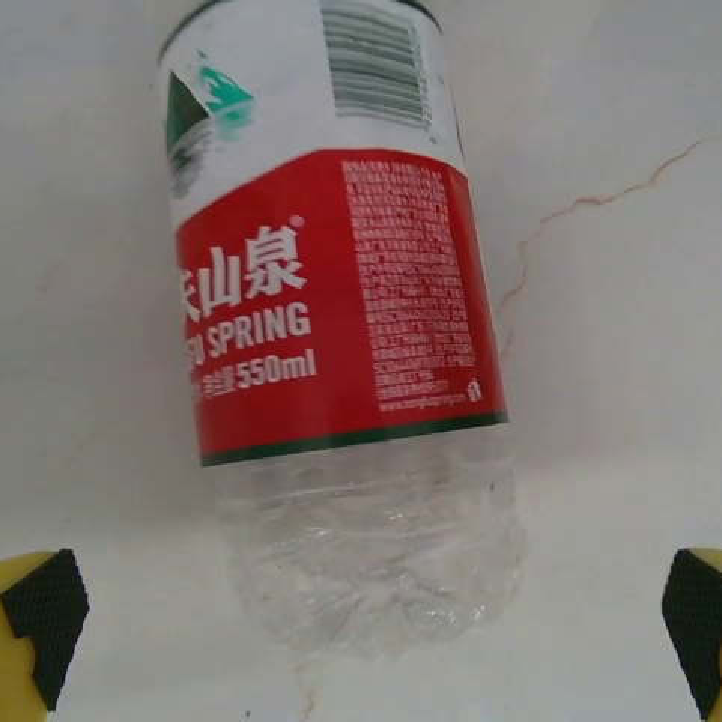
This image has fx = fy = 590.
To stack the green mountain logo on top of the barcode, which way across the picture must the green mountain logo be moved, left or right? Right
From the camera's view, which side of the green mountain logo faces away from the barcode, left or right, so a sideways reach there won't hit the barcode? Left
